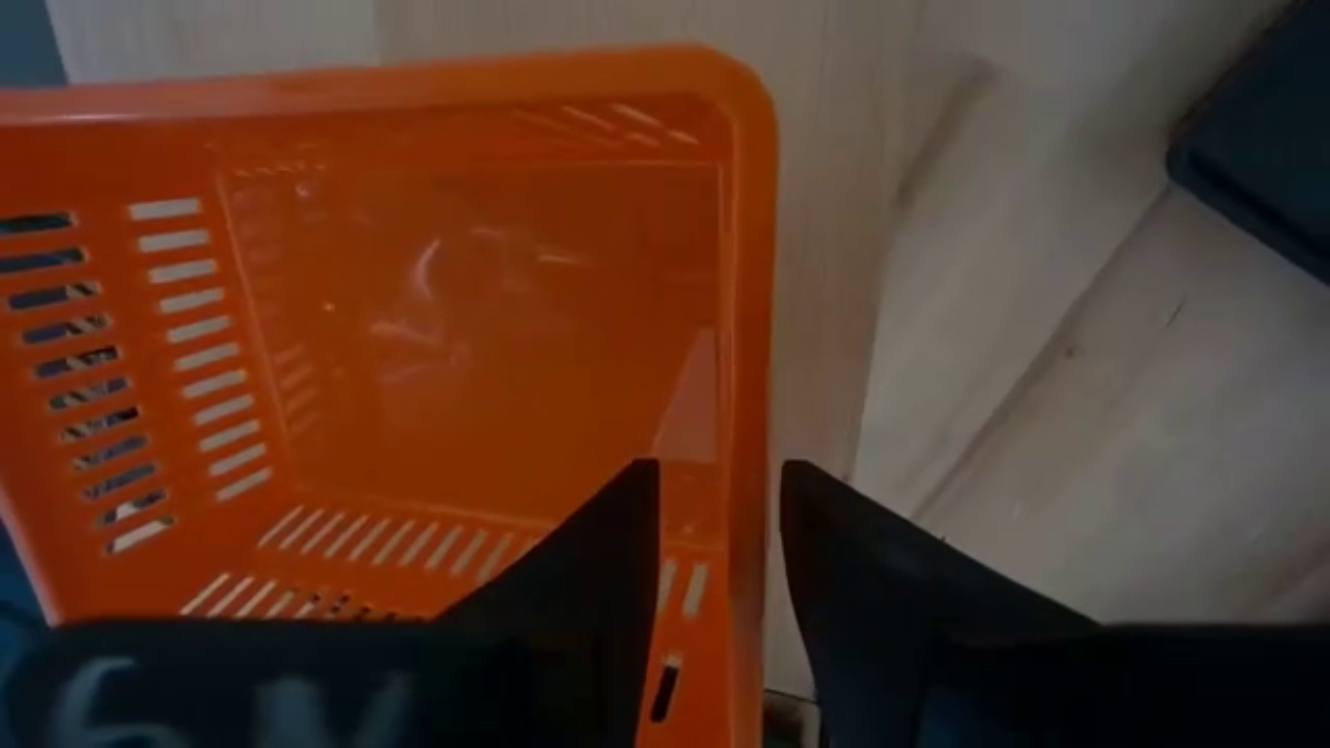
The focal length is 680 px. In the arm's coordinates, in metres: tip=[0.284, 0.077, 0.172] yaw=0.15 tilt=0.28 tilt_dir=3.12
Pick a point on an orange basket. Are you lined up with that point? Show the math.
Orange basket: pixel (385, 294)
Where the gripper would land: (818, 298)
Offset right in the picture ≈ -0.160 m
Offset up in the picture ≈ 0.007 m
Picture right, in the arm's axes = (cos(yaw), sin(yaw)) = (cos(0.15), sin(0.15)) = (0.989, 0.149)
Picture up, in the arm's axes = (-sin(yaw), cos(yaw)) = (-0.149, 0.989)
Move = offset right · picture right + offset up · picture up = -0.160 · (0.989, 0.149) + 0.007 · (-0.149, 0.989) = (-0.159, -0.017) m
Target = tip + move = (0.284, 0.077) + (-0.159, -0.017) = (0.125, 0.060) m
Length of the move = √((-0.159)² + (-0.017)²) = 0.160 m
Lined up (within 0.02 m)? 0.160 ≥ 0.02, so no
